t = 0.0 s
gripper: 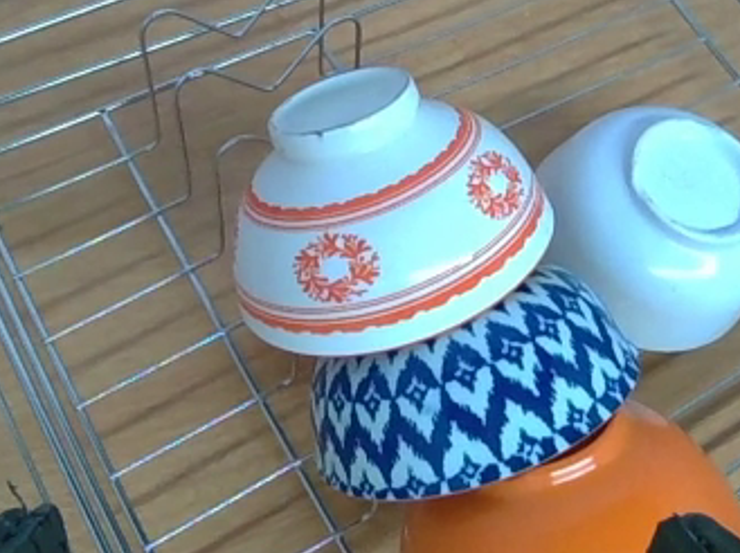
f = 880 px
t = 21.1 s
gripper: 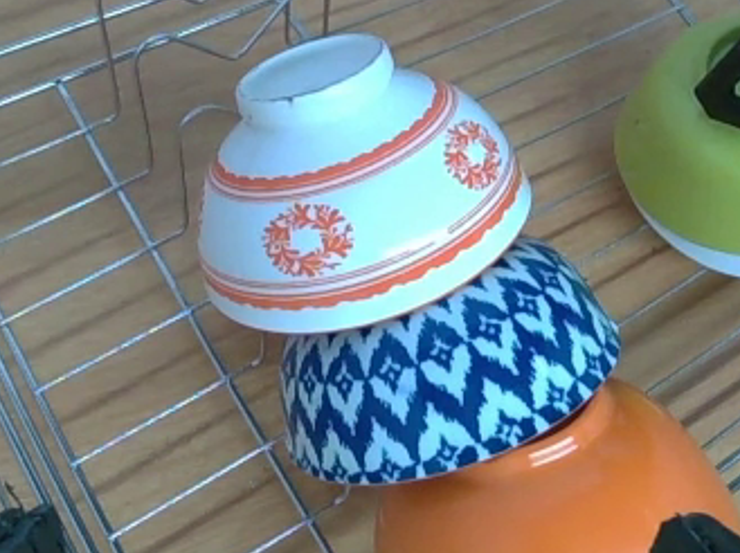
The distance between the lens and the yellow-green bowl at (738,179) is 336 mm.
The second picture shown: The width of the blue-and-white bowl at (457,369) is 44 mm.
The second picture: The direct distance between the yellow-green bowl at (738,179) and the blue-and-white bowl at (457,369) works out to 163 mm.
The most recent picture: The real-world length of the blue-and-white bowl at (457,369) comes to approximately 105 mm.
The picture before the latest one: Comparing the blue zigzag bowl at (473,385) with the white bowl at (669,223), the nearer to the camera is the blue zigzag bowl.
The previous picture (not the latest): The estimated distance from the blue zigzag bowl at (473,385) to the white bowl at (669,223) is 133 mm.
